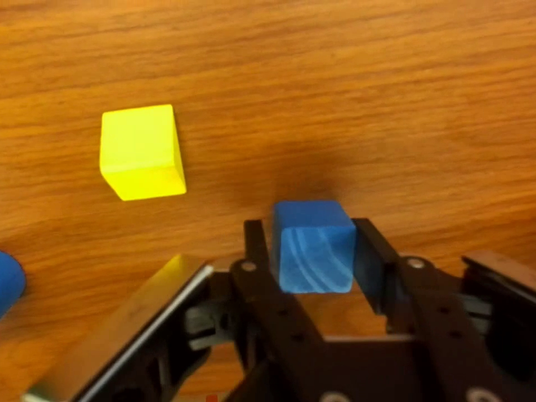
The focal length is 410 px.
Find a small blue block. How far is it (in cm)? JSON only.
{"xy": [313, 251], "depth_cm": 15.9}
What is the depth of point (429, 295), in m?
0.104
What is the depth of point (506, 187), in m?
0.185
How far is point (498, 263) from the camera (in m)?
0.123
